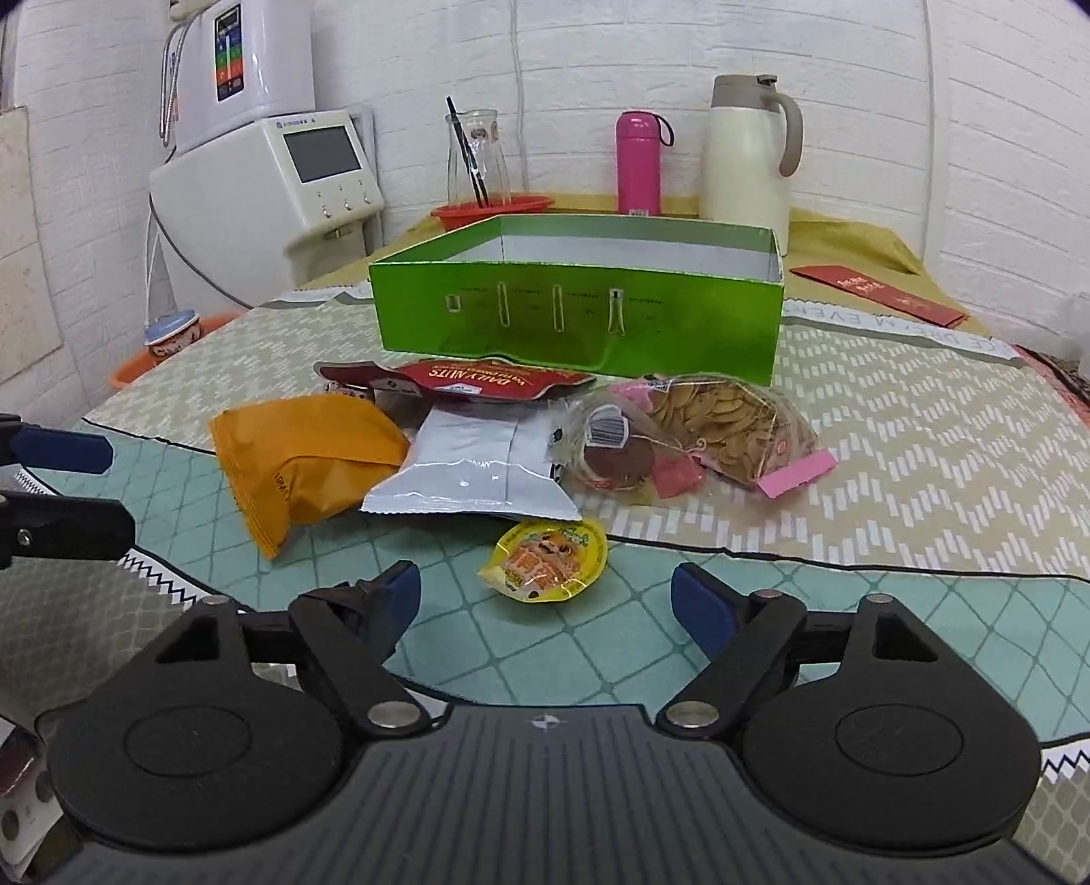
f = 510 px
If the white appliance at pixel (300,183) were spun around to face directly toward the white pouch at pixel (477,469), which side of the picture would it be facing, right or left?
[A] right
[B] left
[A]
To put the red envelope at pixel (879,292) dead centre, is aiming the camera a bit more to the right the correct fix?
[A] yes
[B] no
[A]
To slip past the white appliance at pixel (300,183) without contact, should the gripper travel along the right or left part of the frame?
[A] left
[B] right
[B]
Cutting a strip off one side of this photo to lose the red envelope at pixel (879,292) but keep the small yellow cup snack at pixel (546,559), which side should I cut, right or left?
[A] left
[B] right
[B]
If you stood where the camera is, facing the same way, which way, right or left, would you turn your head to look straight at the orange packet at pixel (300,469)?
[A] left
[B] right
[A]
